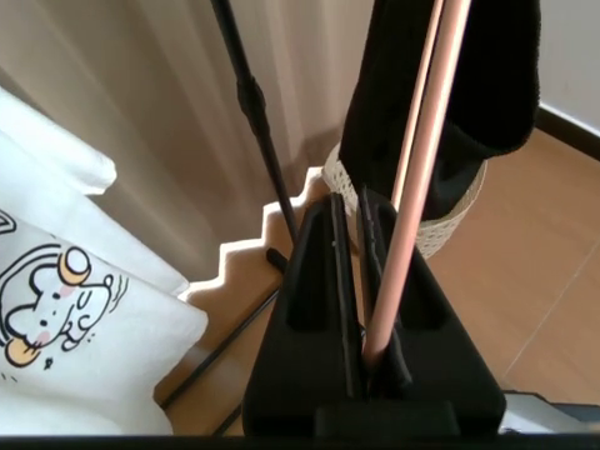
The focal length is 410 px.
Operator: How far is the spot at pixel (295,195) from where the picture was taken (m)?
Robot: 1.371
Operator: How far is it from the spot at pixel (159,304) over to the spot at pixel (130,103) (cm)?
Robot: 35.2
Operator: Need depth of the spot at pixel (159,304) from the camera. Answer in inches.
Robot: 28.5
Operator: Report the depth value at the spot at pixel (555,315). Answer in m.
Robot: 1.118
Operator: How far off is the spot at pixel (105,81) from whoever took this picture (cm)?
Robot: 65.5
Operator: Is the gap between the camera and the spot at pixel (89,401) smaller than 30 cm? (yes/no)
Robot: no
